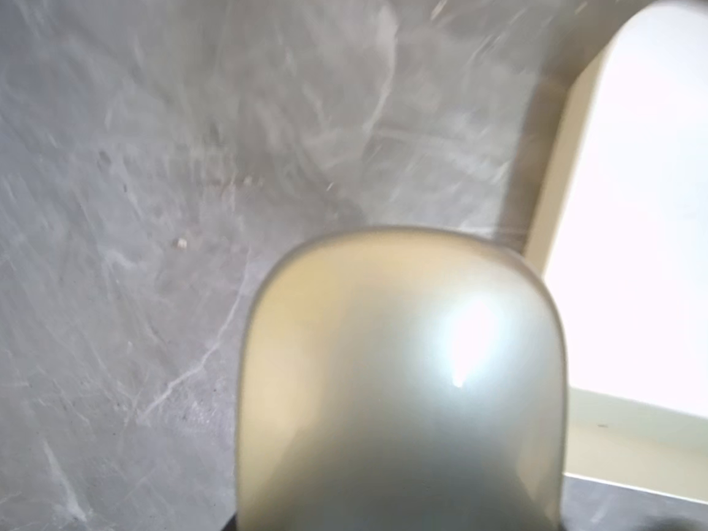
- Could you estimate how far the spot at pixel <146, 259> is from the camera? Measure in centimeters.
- About 20.0 cm
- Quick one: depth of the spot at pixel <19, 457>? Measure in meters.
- About 0.209 m
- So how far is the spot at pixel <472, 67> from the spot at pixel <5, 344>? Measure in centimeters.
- About 25.0 cm
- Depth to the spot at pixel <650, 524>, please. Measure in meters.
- About 0.215 m
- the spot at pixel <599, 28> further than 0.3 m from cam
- No
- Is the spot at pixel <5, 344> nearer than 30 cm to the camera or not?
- Yes
